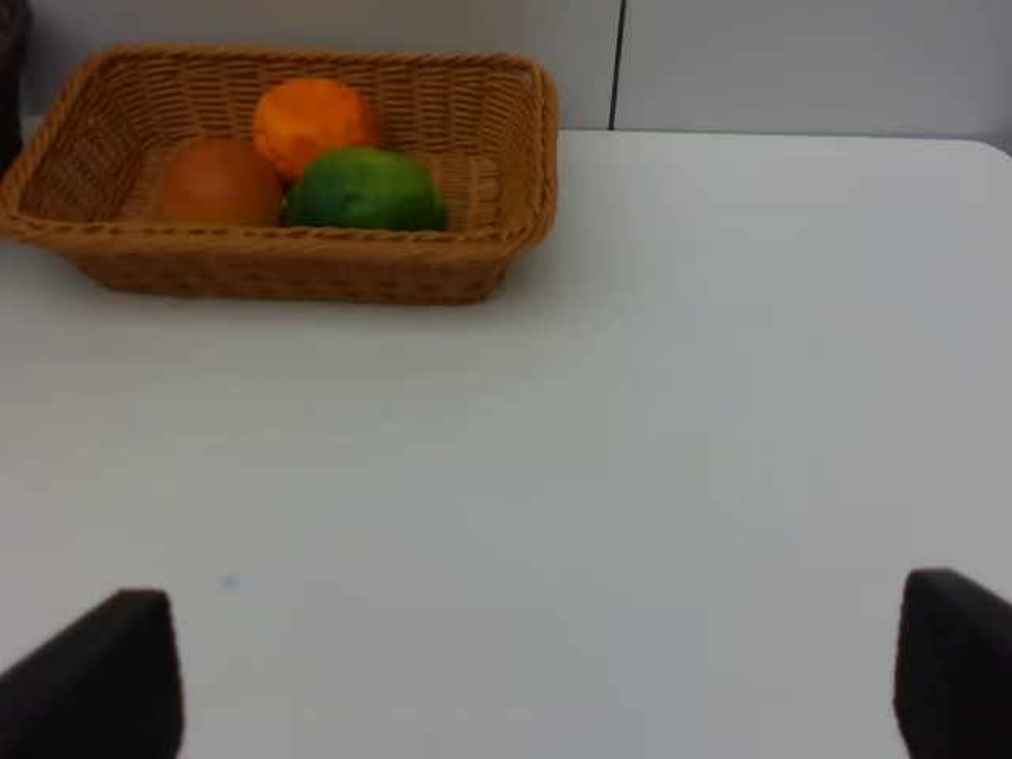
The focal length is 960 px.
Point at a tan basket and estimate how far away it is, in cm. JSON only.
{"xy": [476, 207], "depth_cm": 61.0}
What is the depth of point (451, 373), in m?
0.520
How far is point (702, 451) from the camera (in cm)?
48.6
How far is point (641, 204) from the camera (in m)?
0.622
